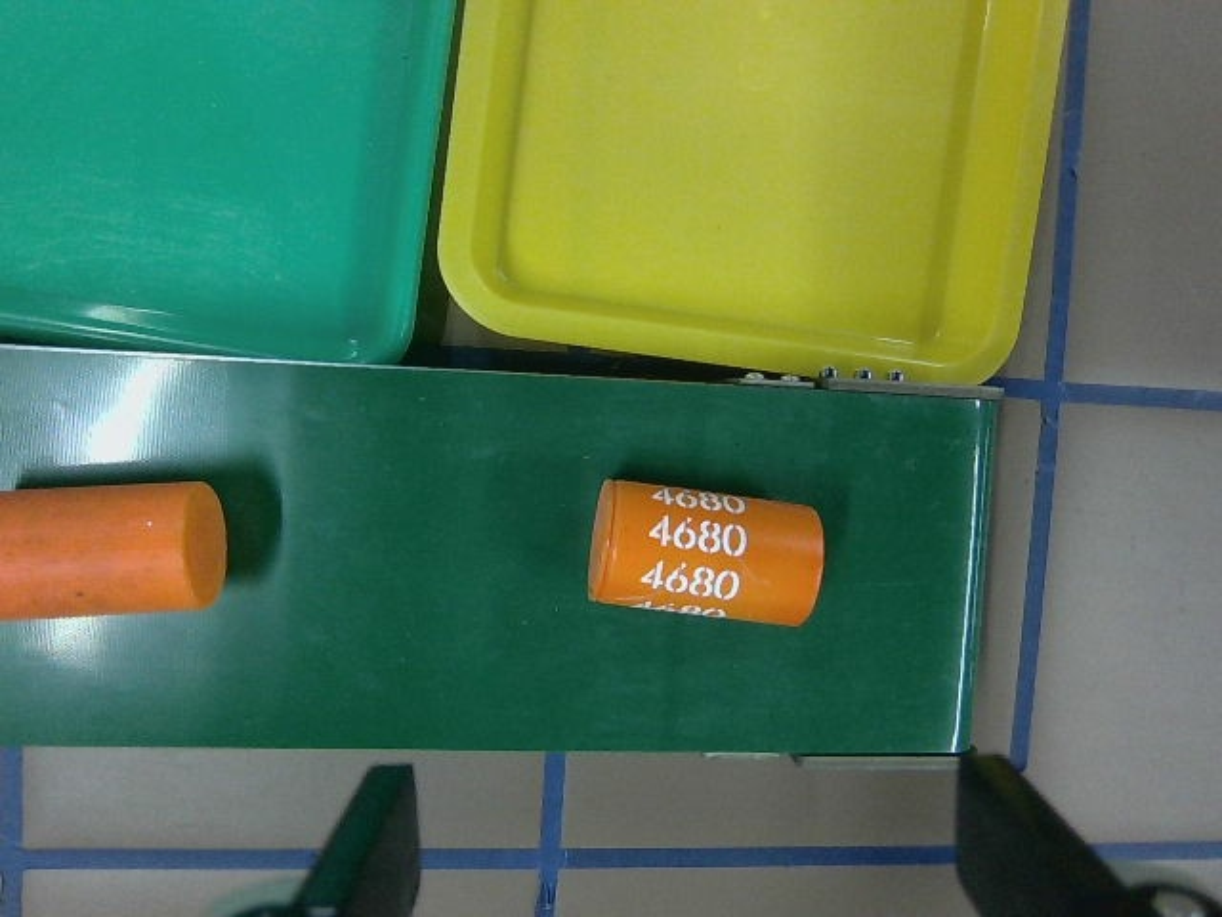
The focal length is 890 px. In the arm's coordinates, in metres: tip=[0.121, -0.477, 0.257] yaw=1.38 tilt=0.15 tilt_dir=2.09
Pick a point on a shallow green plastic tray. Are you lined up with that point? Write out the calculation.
Shallow green plastic tray: at (218, 163)
Going straight down, the gripper lands at: (591, 600)
Error right in the picture ~ -0.153 m
Error up in the picture ~ 0.188 m
Picture right, in the arm's axes = (cos(yaw), sin(yaw)) = (cos(1.38), sin(1.38)) = (0.190, 0.982)
Picture up, in the arm's axes = (-sin(yaw), cos(yaw)) = (-0.982, 0.190)
Move = error right * picture right + error up * picture up = -0.153 * (0.190, 0.982) + 0.188 * (-0.982, 0.190) = (-0.214, -0.115) m
Goal = tip + move = (0.121, -0.477) + (-0.214, -0.115) = (-0.093, -0.592) m
Length of the move = sqrt((-0.214)**2 + (-0.115)**2) = 0.243 m
Lined up (within 0.02 m)? 0.243 >= 0.02, so no
